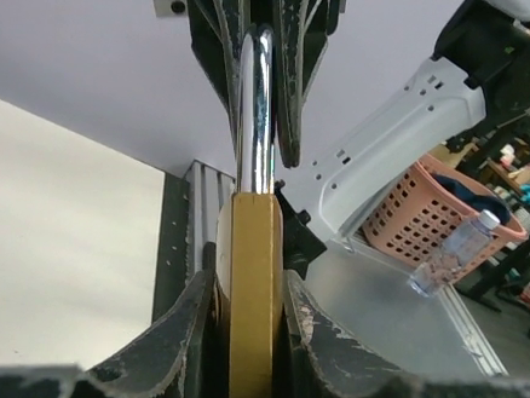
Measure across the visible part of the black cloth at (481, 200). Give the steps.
Actual span ≈ 15.2 cm
Endpoints: (434, 174), (509, 216)
Span in pixels = √((509 - 434)² + (216 - 174)²) = 86 px
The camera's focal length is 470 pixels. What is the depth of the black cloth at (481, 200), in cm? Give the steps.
Depth = focal length × actual span / span in pixels = 470 × 15.2 / 86 = 83.1 cm
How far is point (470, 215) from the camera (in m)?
0.798
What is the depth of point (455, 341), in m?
0.772
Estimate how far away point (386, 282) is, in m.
0.806
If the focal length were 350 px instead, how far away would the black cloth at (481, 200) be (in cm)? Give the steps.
Depth = focal length × actual span / span in pixels = 350 × 15.2 / 86 = 61.9 cm
